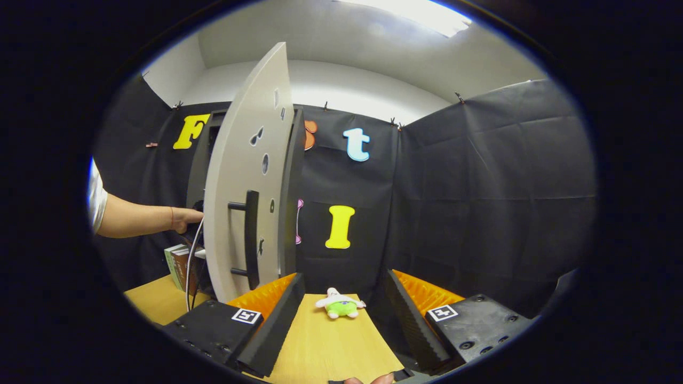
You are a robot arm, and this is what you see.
Taking 200 cm as the threshold, is the spot at pixel <359, 233> beyond it from the camera? True or false?
False.

At what distance from the camera does the spot at pixel <234, 113> appear? Roughly is fine. Tell me briefly.
15 cm from the camera.

So how far away from us is the spot at pixel <204, 150> in this picture? Roughly is fine. Tell me briefly.
Close to 47 cm.

